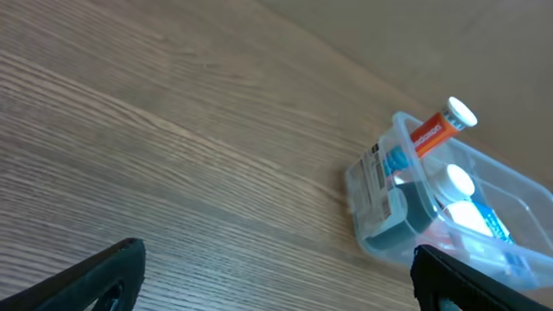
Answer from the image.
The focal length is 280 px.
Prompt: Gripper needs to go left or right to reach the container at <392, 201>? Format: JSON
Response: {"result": "right"}

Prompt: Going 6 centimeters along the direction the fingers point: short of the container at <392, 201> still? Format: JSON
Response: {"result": true}

